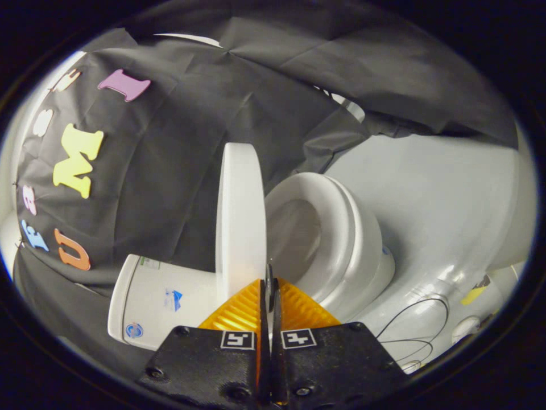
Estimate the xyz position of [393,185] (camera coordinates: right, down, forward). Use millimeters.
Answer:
(472, -87, 602)

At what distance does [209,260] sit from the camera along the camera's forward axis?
1157 mm

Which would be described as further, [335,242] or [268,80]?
[268,80]

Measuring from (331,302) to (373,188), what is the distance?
0.622 meters

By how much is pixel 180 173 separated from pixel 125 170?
31.2cm

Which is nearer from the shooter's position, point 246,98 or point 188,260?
point 246,98

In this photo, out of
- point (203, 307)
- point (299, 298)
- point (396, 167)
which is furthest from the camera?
point (396, 167)

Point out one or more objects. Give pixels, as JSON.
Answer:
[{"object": "raised white plastic toilet lid", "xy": [239, 217]}]

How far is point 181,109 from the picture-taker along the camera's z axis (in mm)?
708

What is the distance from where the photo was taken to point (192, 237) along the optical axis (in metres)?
1.033

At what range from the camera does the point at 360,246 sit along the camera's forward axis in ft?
0.788

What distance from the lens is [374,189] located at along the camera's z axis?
68.8 centimetres

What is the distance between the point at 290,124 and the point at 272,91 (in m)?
0.232

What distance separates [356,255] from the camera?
23.7 cm

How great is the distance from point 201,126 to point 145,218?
647 millimetres

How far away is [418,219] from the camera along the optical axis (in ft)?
1.501

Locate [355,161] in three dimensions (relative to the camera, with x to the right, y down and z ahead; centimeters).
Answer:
(43.2, -26.1, 86.3)

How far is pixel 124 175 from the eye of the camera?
697 millimetres
